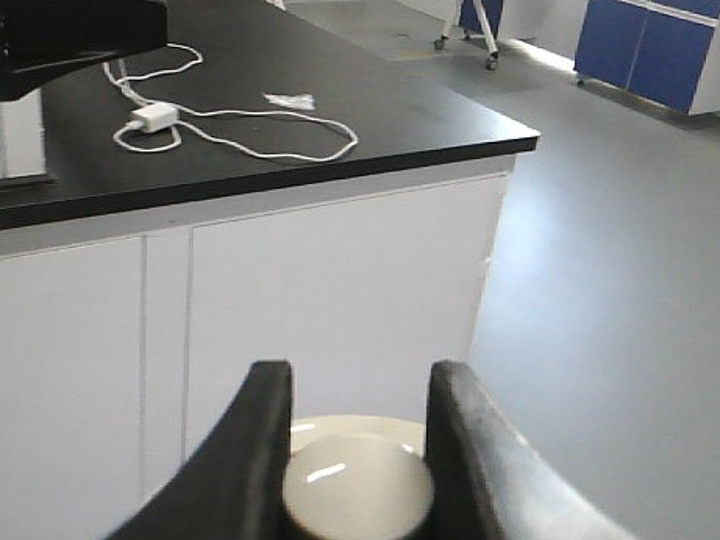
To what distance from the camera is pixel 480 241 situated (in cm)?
120.5

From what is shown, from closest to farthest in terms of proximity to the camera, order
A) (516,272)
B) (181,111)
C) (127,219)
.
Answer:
(127,219) → (181,111) → (516,272)

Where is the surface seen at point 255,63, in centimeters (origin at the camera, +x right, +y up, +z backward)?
(-19.3, 38.2, -140.7)

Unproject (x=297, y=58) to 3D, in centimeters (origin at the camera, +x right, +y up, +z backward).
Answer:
(-12.0, 40.6, -146.2)

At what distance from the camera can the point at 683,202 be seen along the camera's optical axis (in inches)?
119.16

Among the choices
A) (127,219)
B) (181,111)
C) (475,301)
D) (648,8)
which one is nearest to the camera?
(127,219)

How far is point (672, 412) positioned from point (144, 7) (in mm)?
1809

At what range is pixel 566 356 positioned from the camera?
2019 millimetres

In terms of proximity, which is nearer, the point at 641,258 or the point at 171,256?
the point at 171,256

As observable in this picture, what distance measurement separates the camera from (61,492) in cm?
105.5

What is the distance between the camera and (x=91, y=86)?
3.987ft

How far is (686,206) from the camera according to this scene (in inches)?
118.06

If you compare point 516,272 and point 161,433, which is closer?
point 161,433

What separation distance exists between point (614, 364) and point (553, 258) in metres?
0.56

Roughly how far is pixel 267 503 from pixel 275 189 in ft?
3.05

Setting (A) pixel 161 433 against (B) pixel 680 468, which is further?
(B) pixel 680 468

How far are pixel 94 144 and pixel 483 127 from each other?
0.58 meters

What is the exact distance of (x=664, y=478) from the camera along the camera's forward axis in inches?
65.49

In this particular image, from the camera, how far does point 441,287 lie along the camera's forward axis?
1.22 metres

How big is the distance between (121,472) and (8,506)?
14.3cm

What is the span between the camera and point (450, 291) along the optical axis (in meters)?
1.24

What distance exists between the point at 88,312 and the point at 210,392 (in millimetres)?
229

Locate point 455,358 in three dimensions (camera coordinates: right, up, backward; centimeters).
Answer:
(15.8, -14.6, -129.6)
